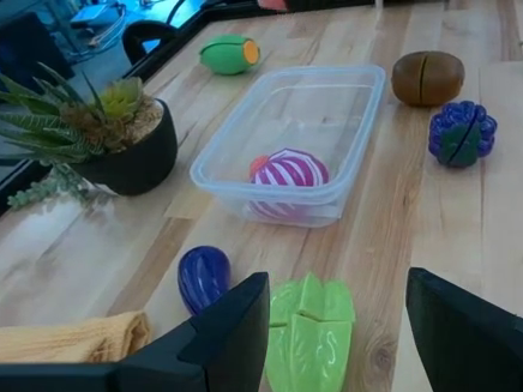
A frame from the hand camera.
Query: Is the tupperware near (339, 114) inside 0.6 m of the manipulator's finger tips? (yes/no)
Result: Yes.
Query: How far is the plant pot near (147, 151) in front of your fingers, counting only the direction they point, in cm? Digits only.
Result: 24.0
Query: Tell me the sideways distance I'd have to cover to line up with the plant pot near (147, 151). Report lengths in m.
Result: 0.144 left
